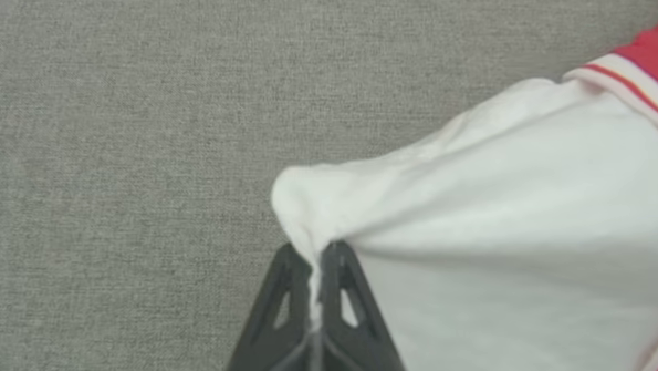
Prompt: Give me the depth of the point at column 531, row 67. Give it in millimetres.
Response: approx. 223 mm

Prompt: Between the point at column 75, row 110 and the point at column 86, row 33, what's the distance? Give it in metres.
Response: approx. 0.04 m

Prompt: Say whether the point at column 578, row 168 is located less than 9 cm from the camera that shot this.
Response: no

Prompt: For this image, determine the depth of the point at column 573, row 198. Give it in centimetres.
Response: approx. 12 cm

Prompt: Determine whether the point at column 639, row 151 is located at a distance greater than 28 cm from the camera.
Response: no

